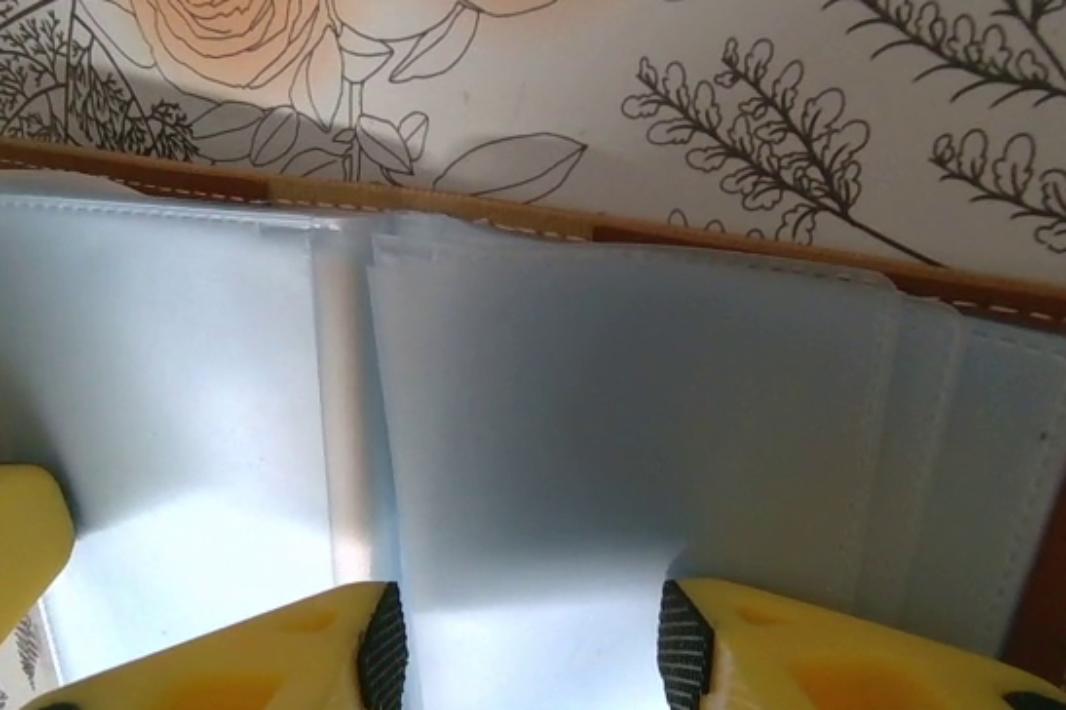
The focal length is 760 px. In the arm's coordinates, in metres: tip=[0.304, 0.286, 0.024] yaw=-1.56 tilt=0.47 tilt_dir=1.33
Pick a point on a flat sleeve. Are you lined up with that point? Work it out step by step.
Flat sleeve: at (620, 422)
Where the gripper would land: (544, 603)
Error right in the image ≈ 0.009 m
Error up in the image ≈ 0.027 m
Image right, in the arm's axes = (cos(yaw), sin(yaw)) = (cos(-1.56), sin(-1.56)) = (0.011, -1.000)
Image up, in the arm's axes = (-sin(yaw), cos(yaw)) = (1.000, 0.011)
Move = error right · image right + error up · image up = 0.009 · (0.011, -1.000) + 0.027 · (1.000, 0.011) = (0.027, -0.009) m
New position = tip + move = (0.304, 0.286) + (0.027, -0.009) = (0.331, 0.277) m
Distance to move = √(0.027² + (-0.009)²) = 0.028 m
Lined up (within 0.02 m)? 0.028 ≥ 0.02, so no
